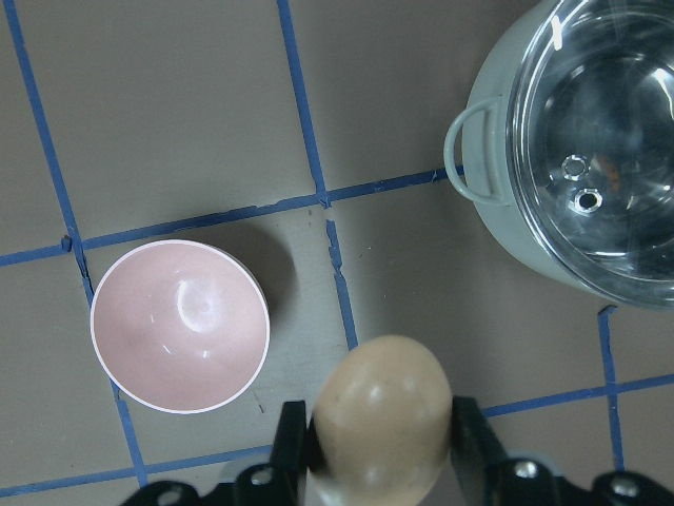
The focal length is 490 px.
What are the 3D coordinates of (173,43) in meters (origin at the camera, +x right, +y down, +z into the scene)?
(-0.149, -0.184, 0.430)

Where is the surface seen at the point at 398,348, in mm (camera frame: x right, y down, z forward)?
(18, 31, 155)

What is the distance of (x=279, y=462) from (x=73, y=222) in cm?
42.1

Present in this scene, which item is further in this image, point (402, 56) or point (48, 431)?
point (48, 431)

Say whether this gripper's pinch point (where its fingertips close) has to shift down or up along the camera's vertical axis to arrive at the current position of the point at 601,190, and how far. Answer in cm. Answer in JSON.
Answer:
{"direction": "up", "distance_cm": 9.6}

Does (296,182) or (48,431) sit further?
(48,431)

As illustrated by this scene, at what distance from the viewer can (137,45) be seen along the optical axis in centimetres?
43.1

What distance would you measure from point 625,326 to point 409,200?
0.24m

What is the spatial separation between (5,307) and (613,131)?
0.57 metres

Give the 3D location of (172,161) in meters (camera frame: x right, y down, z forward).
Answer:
(-0.156, -0.083, 0.447)

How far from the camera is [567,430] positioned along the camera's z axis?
482 mm

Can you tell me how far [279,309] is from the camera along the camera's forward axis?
468 millimetres

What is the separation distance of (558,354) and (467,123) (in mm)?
247

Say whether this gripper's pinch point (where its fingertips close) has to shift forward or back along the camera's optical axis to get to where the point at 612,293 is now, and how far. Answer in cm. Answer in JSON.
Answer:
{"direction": "forward", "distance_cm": 16.7}

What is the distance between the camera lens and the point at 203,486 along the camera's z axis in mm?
499

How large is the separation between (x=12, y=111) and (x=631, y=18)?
519mm

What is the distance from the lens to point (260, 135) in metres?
0.44

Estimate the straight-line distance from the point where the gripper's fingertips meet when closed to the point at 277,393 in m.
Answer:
0.34

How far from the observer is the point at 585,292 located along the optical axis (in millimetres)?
459

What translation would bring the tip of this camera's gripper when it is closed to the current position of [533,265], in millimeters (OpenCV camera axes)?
(141, -48, 227)

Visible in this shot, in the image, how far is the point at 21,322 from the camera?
1.557ft

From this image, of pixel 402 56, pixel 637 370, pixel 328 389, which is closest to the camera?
pixel 328 389

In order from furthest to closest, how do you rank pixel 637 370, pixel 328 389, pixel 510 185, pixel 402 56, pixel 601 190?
pixel 637 370 > pixel 402 56 > pixel 510 185 > pixel 601 190 > pixel 328 389

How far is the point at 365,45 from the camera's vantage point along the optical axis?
1.403 feet

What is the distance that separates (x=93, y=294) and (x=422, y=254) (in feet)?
1.04

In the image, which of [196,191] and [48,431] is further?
[48,431]

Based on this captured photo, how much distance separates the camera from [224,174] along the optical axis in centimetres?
44.8
